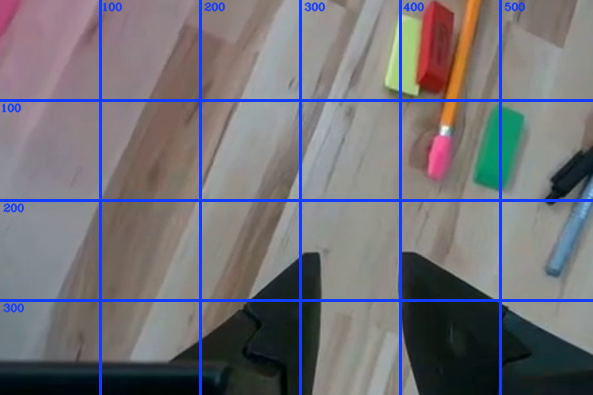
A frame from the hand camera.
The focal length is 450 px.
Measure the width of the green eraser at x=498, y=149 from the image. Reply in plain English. I'd estimate 1.0 in.
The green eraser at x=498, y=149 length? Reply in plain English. Somewhere around 2.0 in.
